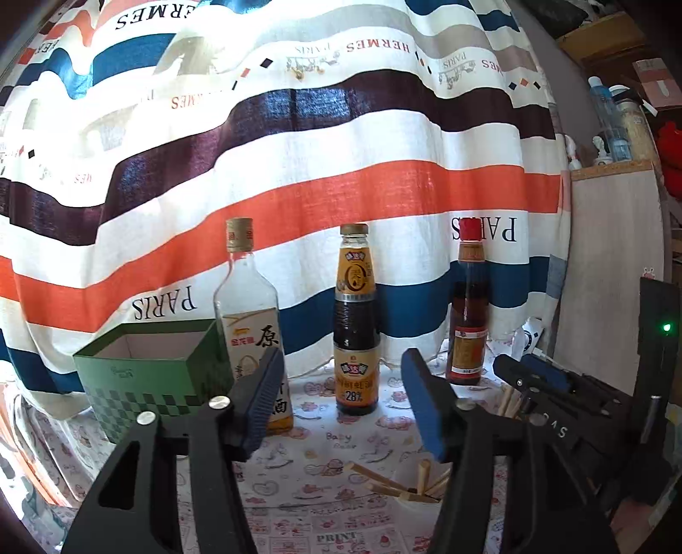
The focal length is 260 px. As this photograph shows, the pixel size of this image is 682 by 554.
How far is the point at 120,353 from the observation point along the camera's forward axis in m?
0.284

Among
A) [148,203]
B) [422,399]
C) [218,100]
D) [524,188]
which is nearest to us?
[422,399]

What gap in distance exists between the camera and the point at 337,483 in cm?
29.3

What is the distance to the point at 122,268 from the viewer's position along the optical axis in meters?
0.250

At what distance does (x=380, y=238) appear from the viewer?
0.302m

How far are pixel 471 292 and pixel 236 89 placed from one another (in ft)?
1.429

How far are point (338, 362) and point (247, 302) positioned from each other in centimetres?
13.8

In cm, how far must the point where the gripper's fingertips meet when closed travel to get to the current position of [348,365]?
19.3

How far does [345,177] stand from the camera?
30.6 centimetres

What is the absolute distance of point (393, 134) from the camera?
25.8cm

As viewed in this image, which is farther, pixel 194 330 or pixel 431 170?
pixel 194 330

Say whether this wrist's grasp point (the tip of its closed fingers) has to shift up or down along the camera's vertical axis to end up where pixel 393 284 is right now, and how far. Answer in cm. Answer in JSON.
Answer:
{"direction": "up", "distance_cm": 3.5}

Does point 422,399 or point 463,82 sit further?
point 463,82

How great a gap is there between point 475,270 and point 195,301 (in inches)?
15.47

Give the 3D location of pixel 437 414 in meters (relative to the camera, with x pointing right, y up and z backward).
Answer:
(0.033, -0.044, -0.077)

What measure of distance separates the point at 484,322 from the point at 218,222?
390 millimetres

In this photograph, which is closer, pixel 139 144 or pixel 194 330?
pixel 139 144

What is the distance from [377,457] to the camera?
0.294 meters

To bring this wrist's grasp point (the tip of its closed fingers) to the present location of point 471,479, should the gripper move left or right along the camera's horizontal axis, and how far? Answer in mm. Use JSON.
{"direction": "right", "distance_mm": 35}

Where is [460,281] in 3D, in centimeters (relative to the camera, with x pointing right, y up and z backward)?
(17.9, 0.5, -35.8)

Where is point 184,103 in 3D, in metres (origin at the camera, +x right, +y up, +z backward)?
(-0.196, 0.229, -0.227)

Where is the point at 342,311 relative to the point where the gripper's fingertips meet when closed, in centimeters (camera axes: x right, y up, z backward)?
(0.4, 0.4, -17.7)

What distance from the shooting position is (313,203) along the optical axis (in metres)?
0.308

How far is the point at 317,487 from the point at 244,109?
19.87 inches

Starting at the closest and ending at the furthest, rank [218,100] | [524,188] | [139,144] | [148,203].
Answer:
[139,144], [148,203], [218,100], [524,188]

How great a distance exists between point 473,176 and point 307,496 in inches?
21.00

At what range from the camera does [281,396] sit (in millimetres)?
282
